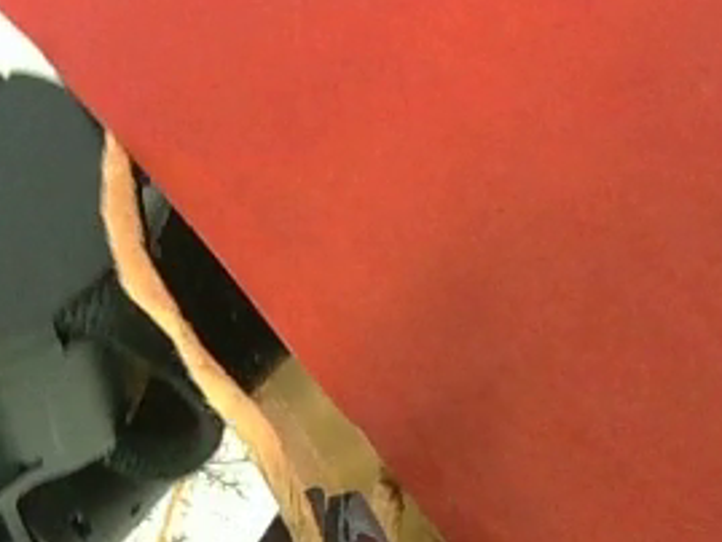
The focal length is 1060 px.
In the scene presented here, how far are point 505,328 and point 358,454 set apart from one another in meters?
0.033

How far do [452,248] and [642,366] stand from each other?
0.123ft

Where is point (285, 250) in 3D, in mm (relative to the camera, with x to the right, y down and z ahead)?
(-13, -3, 181)

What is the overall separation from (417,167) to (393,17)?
0.031 m

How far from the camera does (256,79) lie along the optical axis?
0.195 m

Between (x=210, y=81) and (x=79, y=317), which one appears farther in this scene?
(x=210, y=81)

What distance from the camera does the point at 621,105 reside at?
191mm

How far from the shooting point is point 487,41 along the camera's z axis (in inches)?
7.75

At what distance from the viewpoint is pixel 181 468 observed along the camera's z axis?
0.741ft

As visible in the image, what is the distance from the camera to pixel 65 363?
0.575 ft

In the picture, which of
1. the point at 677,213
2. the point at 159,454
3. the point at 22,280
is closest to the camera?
the point at 22,280

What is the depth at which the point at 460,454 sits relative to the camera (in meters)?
0.167

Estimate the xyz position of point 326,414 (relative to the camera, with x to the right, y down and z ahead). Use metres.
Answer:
(-0.006, 0.024, 0.173)

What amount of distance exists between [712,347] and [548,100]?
53 mm

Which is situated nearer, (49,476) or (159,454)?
(49,476)

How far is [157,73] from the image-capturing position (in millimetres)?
195

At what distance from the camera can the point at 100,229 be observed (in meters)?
0.165

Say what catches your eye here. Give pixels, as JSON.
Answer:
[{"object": "beige handle", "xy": [170, 309]}]
